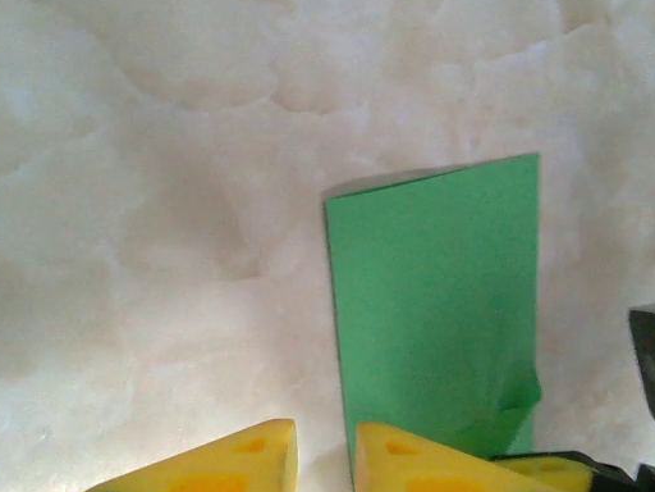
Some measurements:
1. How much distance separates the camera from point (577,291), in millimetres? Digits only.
221
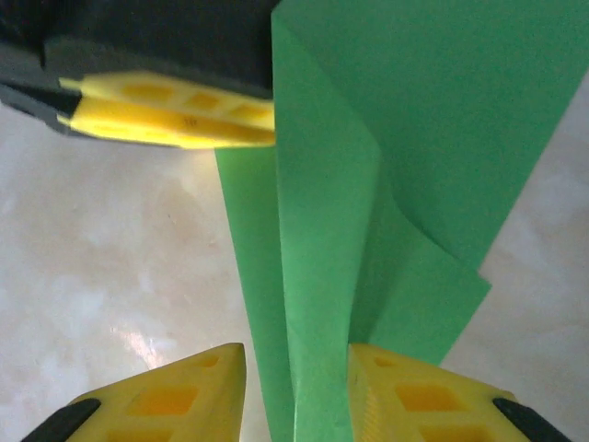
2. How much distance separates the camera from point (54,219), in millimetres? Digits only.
137
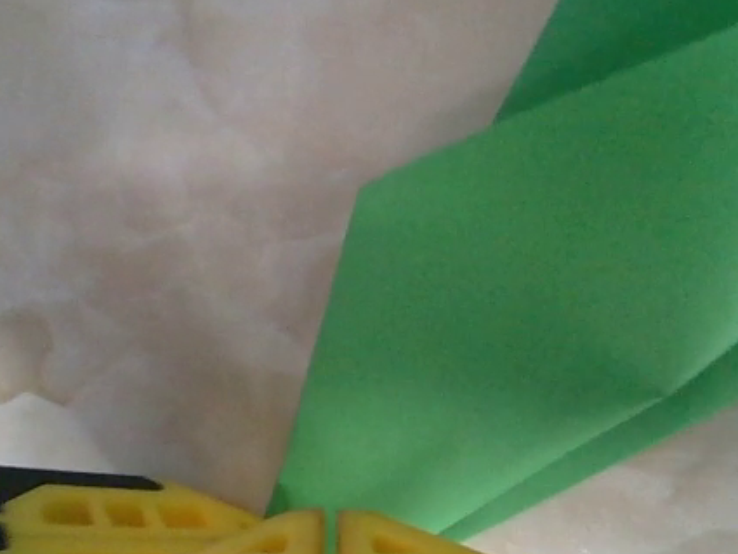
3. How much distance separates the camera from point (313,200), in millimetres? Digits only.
141
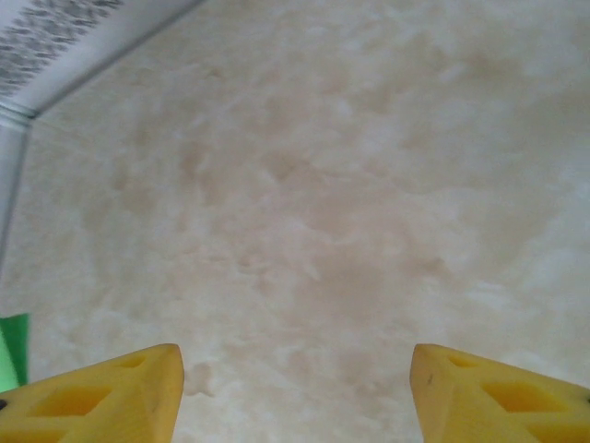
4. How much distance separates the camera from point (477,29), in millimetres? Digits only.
241
